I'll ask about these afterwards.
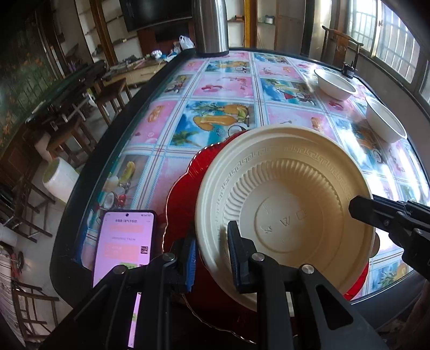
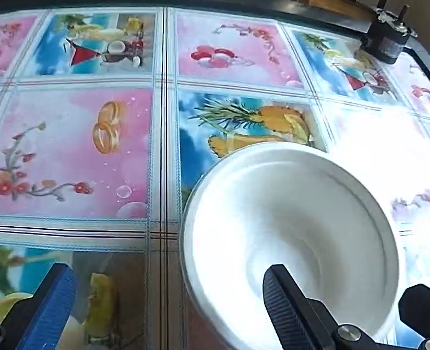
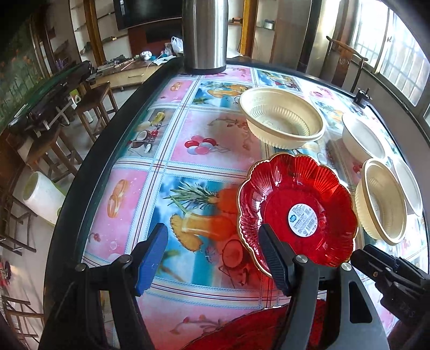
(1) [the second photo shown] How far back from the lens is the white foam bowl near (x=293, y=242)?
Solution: About 8.1 inches from the camera.
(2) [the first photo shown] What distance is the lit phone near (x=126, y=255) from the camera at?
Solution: The camera is 5.5 inches from the lit phone near (x=126, y=255).
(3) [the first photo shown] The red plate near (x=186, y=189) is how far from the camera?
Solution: About 5.6 inches from the camera.
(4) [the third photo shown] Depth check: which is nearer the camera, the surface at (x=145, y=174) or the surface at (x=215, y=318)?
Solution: It's the surface at (x=215, y=318).
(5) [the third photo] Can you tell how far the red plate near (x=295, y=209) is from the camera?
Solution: I'd estimate 7.2 inches.
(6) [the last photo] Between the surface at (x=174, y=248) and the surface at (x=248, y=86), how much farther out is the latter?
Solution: 7.4 inches more distance.
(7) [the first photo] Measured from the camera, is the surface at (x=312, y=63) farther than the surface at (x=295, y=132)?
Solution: Yes
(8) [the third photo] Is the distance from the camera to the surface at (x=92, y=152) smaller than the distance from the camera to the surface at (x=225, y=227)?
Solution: No
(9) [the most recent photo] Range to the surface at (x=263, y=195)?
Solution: That's 7.3 inches.
